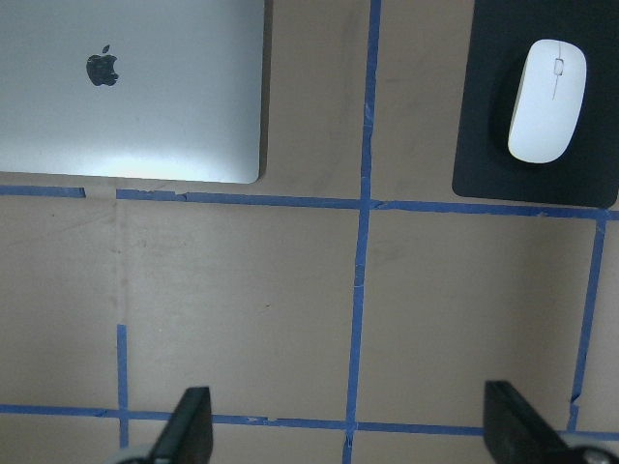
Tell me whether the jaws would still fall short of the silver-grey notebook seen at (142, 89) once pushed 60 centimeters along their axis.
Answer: no
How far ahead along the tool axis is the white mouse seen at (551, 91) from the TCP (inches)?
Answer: 10.5 inches
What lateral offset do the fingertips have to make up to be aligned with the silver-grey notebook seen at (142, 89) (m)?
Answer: 0.174 meters left
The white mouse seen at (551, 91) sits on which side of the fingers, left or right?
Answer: right
